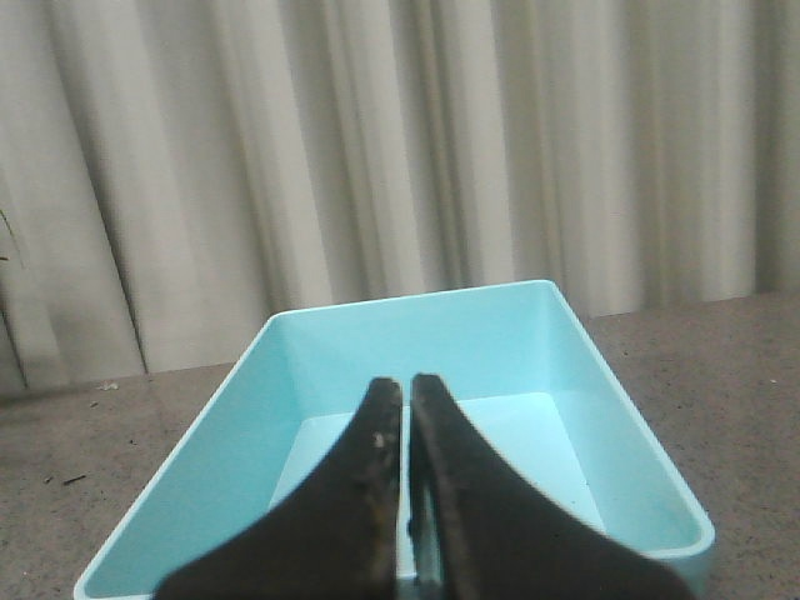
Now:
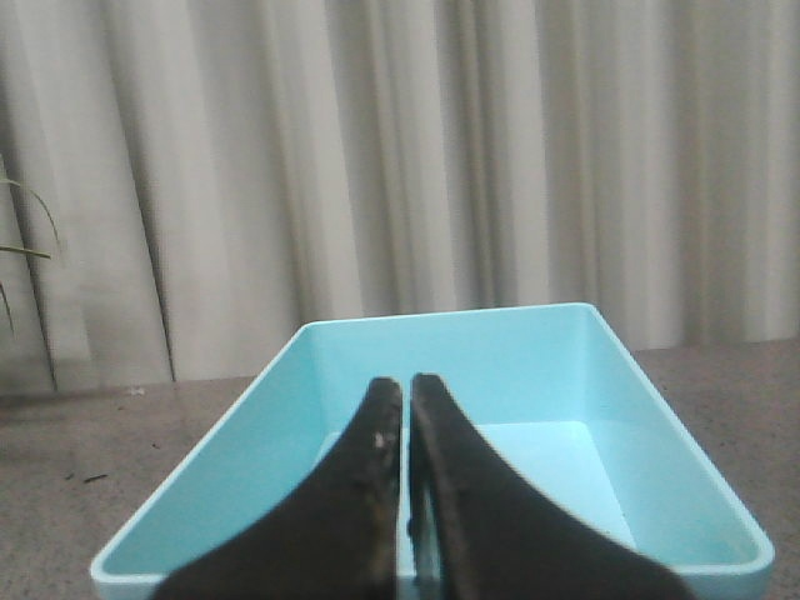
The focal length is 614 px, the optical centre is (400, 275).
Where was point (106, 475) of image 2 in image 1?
[86, 476]
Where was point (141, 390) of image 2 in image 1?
[114, 384]
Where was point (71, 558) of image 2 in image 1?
[58, 564]
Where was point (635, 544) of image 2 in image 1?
[600, 516]
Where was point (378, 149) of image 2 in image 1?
[337, 130]
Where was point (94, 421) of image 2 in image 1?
[69, 420]
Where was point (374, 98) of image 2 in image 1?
[330, 78]
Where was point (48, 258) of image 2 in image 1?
[5, 260]
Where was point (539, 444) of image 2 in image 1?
[507, 418]
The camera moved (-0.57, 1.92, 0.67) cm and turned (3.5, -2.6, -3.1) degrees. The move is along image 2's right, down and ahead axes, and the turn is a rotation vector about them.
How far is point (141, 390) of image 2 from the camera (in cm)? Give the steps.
In image 1: (114, 384)
Lens distortion: small
Corrected for the turn = (114, 384) rotated by (-3.5, 2.6, 3.1) degrees = (138, 406)
Disparity in y = 406 - 390 = 16 px
Pixels from centre = 406 - 275 = 131 px
Depth = (focal length * move down - pixels from centre * move ahead) / disparity = (614 * 1.92 - 131 * 0.67) / 16 = (1178.88 - 87.77) / 16 = 1091.11 / 16 = 68.2 cm
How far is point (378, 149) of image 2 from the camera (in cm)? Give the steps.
In image 1: (337, 130)
Lens distortion: small
Corrected for the turn = (337, 130) rotated by (-3.5, 2.6, 3.1) degrees = (372, 167)
Disparity in y = 167 - 149 = 18 px
Pixels from centre = 167 - 275 = -108 px
Depth = (focal length * move down - pixels from centre * move ahead) / disparity = (614 * 1.92 - (-108) * 0.67) / 18 = (1178.88 - (-72.36)) / 18 = 1251.24 / 18 = 69.5 cm
